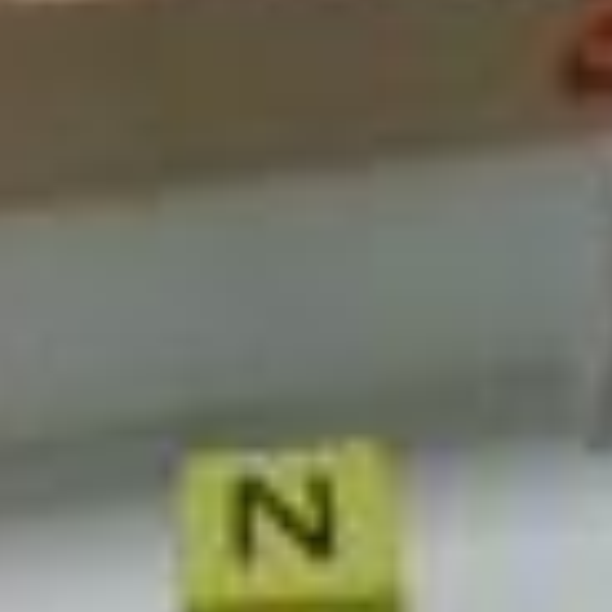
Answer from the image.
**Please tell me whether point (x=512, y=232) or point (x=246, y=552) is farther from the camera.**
Point (x=512, y=232)

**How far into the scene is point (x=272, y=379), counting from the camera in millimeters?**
291 millimeters

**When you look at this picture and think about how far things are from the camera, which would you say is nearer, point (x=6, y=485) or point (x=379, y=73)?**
Point (x=379, y=73)

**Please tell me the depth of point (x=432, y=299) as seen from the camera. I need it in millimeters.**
284 millimeters

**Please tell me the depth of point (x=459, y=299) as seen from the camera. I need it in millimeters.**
285 millimeters

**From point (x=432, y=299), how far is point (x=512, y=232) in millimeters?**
21 millimeters

